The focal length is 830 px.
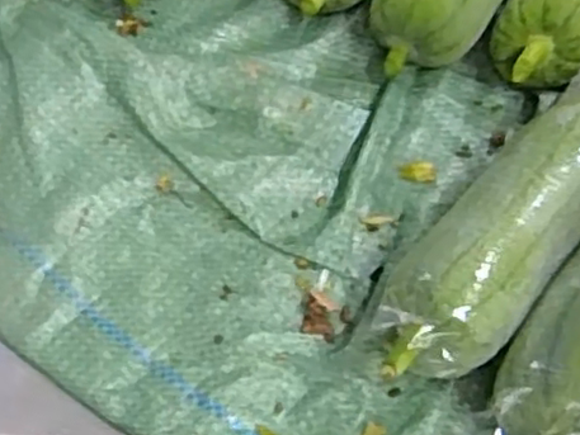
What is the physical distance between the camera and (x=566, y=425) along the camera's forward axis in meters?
0.37

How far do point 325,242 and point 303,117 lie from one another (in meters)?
0.09

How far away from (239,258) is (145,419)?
4.19 inches

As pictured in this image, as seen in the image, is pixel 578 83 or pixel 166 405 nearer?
pixel 166 405

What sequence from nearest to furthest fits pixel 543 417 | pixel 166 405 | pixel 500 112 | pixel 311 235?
pixel 543 417 < pixel 166 405 < pixel 311 235 < pixel 500 112

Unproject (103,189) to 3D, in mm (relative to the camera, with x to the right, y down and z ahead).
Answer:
(-109, -16, 472)

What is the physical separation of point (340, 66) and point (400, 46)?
41mm

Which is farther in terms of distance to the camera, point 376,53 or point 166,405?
point 376,53

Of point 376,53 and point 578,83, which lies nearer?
point 578,83

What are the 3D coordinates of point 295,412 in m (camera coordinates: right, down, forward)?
(0.002, 0.099, 0.416)

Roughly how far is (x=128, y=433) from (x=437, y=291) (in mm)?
164

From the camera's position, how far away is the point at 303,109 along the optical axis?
1.671 ft

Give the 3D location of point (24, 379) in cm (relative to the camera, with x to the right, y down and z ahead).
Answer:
(-14.2, 8.7, 42.5)

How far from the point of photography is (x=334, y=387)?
1.386 feet

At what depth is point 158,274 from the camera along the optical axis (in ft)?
1.50

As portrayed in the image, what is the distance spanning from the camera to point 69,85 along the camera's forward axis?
491mm

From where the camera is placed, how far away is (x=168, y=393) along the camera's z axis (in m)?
0.41

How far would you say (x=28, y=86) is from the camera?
0.49 meters

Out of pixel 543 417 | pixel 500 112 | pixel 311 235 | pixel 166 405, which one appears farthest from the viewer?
pixel 500 112

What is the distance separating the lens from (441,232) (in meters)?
0.42

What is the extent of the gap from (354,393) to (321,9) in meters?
0.26

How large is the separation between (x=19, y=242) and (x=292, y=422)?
17.9 cm

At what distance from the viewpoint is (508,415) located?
0.38 m
